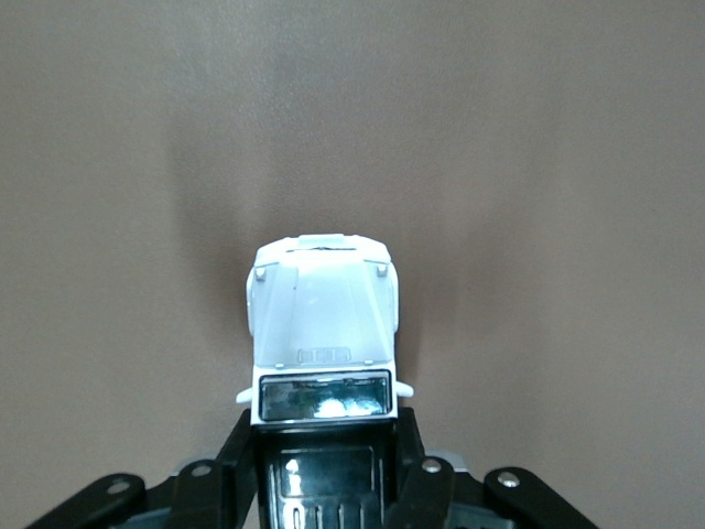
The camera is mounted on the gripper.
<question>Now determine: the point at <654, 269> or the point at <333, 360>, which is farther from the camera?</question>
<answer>I'd go with the point at <654, 269>.</answer>
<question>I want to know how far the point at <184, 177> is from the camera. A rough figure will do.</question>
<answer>About 15cm from the camera.</answer>
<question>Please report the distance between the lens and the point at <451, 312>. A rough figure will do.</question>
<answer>The camera is 17cm from the point at <451, 312>.</answer>
